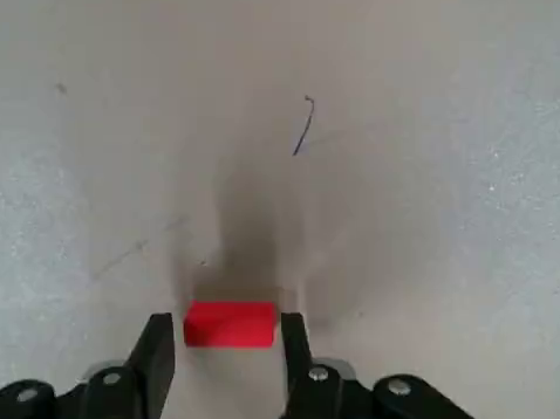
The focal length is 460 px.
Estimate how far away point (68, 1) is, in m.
0.149
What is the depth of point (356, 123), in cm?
15.0
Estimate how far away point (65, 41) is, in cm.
15.2
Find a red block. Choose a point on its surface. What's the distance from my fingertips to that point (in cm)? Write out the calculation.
Where the fingertips would meet: pixel (229, 332), depth ~ 15.6 cm
Red block: pixel (212, 324), depth ~ 15.3 cm
Forward = object depth - fingertip depth = 15.3 - 15.6 = -0.3 cm
Right of the fingertips ~ -0.6 cm
Down from the fingertips ~ -0.3 cm
Total distance = sqrt(forward**2 + right**2 + down**2) = sqrt((-0.3)**2 + (-0.6)**2 + (-0.3)**2) = 0.7 cm
